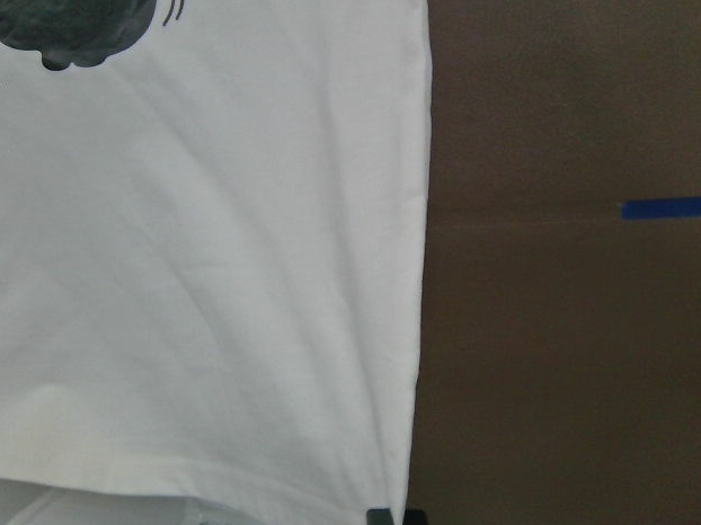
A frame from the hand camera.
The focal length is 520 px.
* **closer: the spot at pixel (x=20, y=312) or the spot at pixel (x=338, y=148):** The spot at pixel (x=338, y=148)
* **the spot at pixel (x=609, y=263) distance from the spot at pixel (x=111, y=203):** 11 inches
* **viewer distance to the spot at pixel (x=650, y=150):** 10 inches
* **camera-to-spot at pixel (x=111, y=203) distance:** 11 inches
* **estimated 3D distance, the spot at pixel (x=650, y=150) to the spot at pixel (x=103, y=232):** 12 inches
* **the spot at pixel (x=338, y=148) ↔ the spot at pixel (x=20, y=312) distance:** 8 inches
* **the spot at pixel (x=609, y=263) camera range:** 11 inches
